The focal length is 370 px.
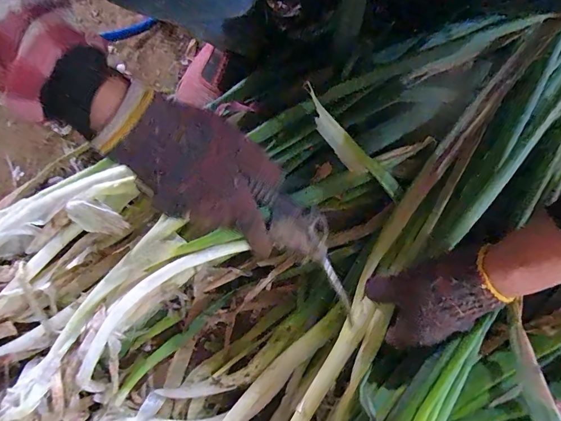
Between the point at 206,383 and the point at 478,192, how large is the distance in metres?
0.390

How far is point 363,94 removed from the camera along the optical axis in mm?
389

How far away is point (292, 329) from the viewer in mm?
464

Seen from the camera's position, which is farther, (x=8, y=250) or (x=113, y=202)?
(x=8, y=250)

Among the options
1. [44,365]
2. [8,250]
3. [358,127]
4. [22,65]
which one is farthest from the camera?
[8,250]

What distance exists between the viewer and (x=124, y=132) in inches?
10.36

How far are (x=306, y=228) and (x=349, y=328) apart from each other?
13.9 centimetres

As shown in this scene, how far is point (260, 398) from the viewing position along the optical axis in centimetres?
45.0

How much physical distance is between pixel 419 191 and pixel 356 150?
85 mm

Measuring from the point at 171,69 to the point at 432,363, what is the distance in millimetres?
528

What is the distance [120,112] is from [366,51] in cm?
24.2

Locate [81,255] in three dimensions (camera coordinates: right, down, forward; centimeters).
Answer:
(-26.3, 6.0, 48.2)

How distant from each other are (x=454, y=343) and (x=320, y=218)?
0.167 m

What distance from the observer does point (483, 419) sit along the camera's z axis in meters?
0.355

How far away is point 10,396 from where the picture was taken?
46.1cm

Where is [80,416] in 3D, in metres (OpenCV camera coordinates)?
(-0.249, 0.257, 0.455)

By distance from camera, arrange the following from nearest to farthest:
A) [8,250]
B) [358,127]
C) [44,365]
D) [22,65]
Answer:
[22,65] → [358,127] → [44,365] → [8,250]

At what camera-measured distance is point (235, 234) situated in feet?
1.395

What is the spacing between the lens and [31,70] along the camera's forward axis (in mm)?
238

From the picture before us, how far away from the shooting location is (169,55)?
0.580 metres

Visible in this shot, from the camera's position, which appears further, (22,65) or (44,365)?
(44,365)

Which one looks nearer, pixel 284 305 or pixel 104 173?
pixel 104 173

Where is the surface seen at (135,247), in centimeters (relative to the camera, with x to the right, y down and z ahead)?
(-17.4, 4.4, 43.9)
